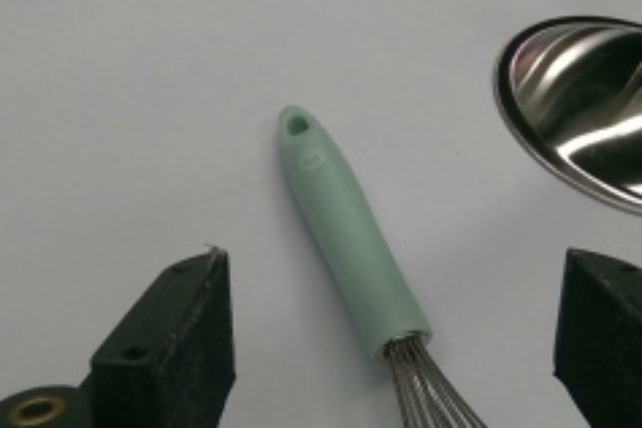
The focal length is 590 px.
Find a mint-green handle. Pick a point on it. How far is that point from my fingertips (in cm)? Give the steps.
Where the fingertips would meet: pixel (386, 299), depth ≈ 11.4 cm
Mint-green handle: pixel (345, 234), depth ≈ 21.4 cm
Forward = object depth - fingertip depth = 21.4 - 11.4 = 10.0 cm
Right of the fingertips ≈ -0.6 cm
Down from the fingertips ≈ -1.7 cm
Distance = sqrt(forward^2 + right^2 + down^2) = sqrt(10.0^2 + (-0.6)^2 + (-1.7)^2) = 10.2 cm
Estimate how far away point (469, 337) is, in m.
0.221
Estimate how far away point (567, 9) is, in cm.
34.9
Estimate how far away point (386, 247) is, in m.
0.211
